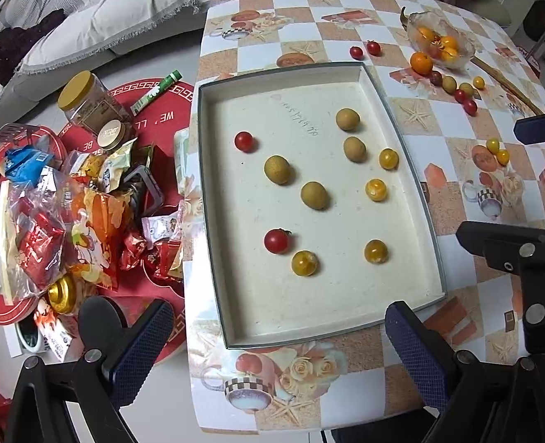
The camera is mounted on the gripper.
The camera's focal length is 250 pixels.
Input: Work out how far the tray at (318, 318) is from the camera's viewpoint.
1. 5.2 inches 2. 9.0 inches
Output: 2
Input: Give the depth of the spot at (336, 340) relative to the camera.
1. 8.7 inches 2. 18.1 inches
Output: 1
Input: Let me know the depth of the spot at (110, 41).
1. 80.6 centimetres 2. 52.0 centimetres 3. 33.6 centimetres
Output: 1
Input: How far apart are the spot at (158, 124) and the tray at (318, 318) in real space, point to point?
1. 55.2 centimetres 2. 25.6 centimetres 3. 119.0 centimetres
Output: 1
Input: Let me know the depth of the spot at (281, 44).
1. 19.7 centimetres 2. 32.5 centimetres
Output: 2
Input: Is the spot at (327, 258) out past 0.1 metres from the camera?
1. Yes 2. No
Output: 1
